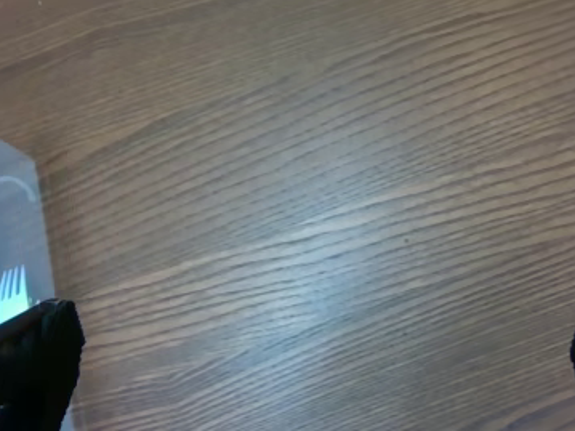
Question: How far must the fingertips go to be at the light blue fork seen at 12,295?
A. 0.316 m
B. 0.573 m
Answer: A

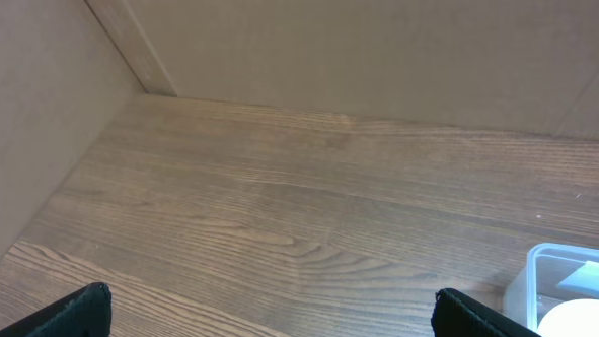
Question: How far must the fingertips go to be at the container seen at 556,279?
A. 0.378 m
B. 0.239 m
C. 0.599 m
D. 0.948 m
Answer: A

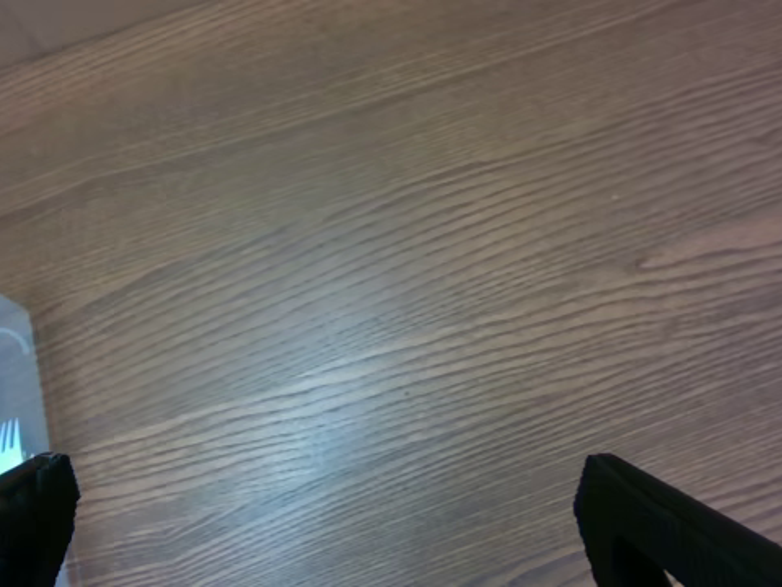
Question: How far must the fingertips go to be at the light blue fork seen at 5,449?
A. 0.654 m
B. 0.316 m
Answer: B

